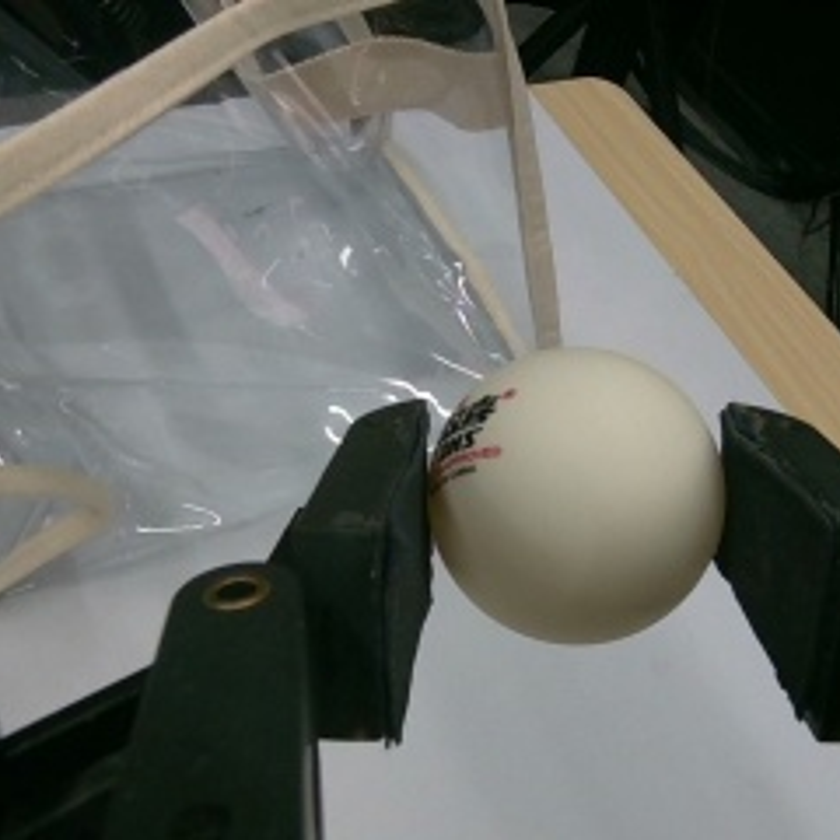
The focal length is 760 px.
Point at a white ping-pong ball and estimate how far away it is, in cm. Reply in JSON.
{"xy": [579, 488], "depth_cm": 8.2}
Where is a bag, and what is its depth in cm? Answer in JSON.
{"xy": [120, 281], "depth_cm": 34.7}
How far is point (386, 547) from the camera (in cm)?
7.3
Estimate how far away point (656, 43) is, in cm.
135.6
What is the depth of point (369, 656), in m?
0.07
